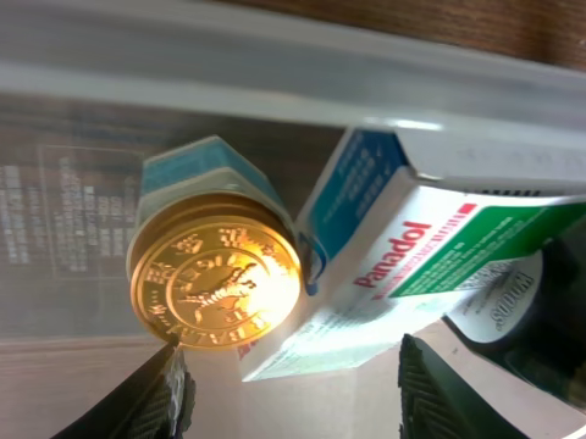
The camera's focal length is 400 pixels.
**What's the extra depth of pixel (475, 49) beyond pixel (4, 122)? [mm]**
32 mm

**Looking at this photo, what's the depth of pixel (208, 381)? [mm]**
184 mm

**does pixel (582, 35) sit further than 300 mm away from the lens
(Y/N)**
N

**Given 50 mm, is pixel (340, 224) nearer the camera than that? (Y/N)**
N

